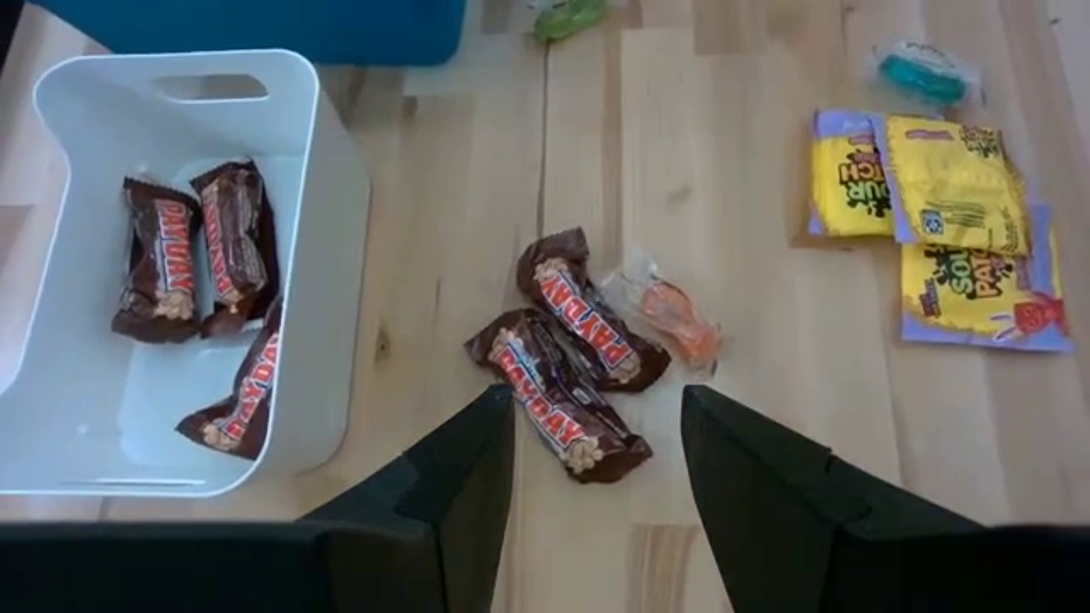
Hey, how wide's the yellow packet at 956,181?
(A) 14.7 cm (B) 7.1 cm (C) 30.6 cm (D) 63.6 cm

(B) 7.1 cm

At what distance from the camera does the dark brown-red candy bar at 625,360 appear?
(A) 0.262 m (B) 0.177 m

(A) 0.262 m

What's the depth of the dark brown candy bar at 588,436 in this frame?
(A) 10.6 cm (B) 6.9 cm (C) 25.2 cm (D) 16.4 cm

(C) 25.2 cm

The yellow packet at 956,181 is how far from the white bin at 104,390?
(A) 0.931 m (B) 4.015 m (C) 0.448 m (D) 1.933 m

(C) 0.448 m

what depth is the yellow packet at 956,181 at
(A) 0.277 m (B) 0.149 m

(A) 0.277 m

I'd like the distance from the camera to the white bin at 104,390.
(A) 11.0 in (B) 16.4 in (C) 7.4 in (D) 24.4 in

(A) 11.0 in

